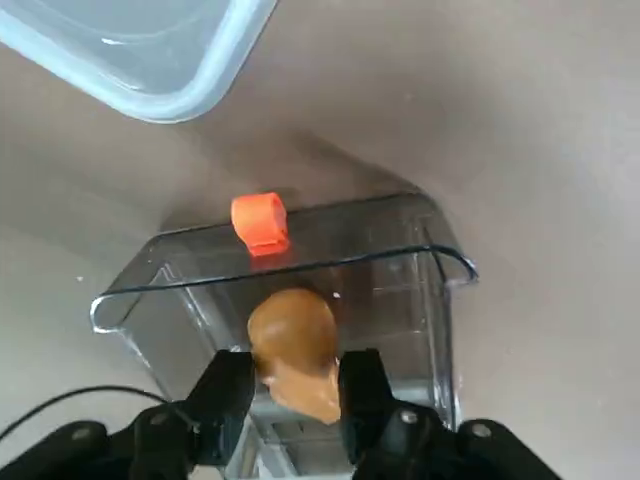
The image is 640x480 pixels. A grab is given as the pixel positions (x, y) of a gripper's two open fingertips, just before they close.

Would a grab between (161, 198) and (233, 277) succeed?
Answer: Yes

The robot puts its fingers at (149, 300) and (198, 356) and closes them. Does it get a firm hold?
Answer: No

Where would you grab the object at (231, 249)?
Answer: [[83, 282], [211, 291]]

